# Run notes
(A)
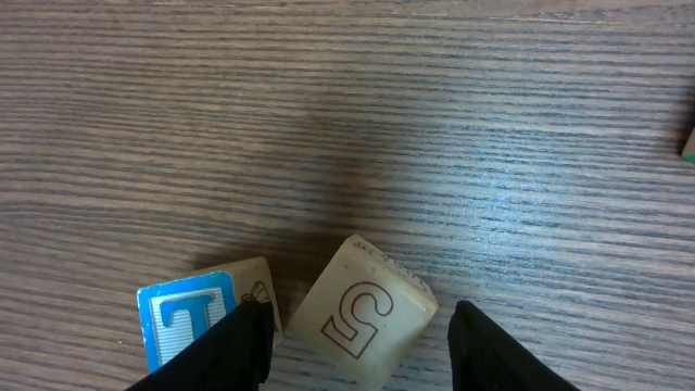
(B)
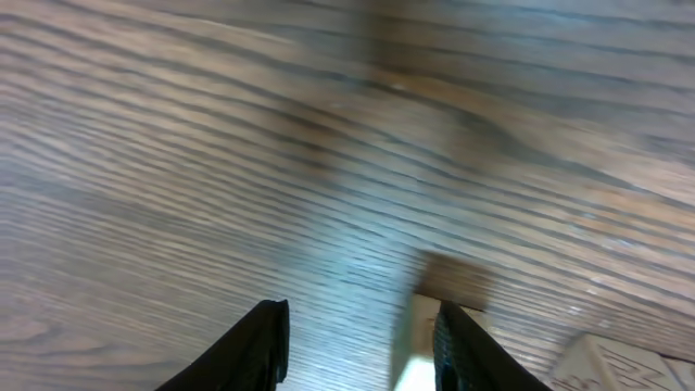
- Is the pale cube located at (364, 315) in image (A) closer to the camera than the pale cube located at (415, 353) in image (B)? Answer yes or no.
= Yes.
